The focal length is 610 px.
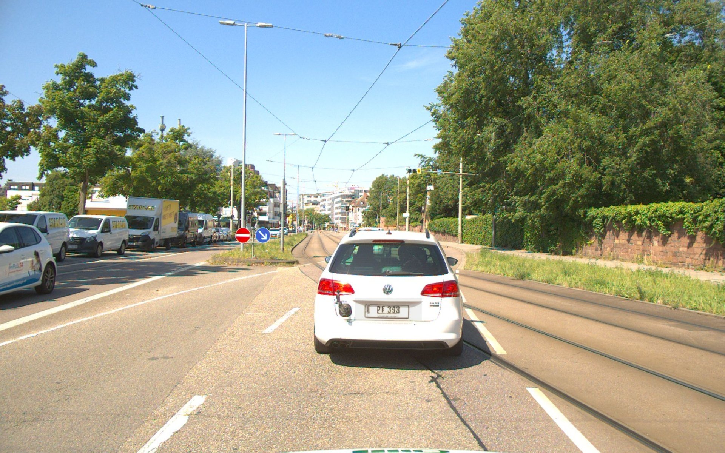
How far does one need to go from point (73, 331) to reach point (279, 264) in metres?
15.5

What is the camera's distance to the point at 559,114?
34140 millimetres

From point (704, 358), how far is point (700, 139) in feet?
97.9

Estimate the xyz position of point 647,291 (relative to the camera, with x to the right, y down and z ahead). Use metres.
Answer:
(6.11, 1.45, 13.34)

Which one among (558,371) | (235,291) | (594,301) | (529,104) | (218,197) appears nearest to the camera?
(558,371)

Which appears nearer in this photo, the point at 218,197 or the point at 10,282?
the point at 10,282

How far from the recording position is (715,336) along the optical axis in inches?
342

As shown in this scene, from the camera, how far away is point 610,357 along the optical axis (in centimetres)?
710

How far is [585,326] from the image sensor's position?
9.25 metres

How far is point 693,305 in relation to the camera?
463 inches

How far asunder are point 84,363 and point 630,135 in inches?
1243

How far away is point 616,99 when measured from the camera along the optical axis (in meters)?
33.1

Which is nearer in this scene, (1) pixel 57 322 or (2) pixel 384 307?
(2) pixel 384 307

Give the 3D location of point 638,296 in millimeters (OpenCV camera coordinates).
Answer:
(5921, 1538, 13374)

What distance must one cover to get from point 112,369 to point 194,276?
11.0 meters

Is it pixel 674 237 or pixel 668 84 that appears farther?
pixel 668 84

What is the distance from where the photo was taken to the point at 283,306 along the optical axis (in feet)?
36.5

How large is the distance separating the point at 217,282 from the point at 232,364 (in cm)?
928

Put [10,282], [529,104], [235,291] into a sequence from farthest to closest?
[529,104] > [235,291] > [10,282]

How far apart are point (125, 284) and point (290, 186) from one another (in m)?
17.1

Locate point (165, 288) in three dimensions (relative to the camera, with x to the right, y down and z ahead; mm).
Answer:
(-4735, 1454, 14192)

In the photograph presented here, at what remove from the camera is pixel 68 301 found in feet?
37.8

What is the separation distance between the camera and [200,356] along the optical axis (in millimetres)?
6834
